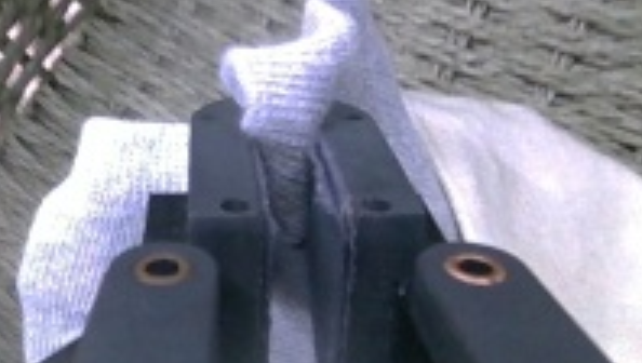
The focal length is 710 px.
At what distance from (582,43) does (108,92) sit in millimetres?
135

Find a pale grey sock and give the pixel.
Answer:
[306, 72]

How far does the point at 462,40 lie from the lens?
19.6 centimetres

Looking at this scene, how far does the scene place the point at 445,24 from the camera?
198mm

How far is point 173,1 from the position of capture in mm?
218

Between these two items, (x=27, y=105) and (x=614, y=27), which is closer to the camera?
(x=614, y=27)

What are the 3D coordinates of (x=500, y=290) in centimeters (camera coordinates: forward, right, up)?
(7.1, 1.7, -1.0)

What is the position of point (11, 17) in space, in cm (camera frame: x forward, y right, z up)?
(18.8, -8.9, 4.7)

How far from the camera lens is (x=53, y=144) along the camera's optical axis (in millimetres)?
212

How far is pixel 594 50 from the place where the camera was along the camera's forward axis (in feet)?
0.619

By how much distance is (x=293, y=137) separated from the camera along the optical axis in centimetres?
9.5

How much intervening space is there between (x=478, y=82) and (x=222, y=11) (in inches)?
3.10

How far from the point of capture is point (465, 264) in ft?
0.250

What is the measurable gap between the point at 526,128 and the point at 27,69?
14.4 cm

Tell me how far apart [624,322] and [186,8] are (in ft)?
0.478

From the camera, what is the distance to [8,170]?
0.696 ft
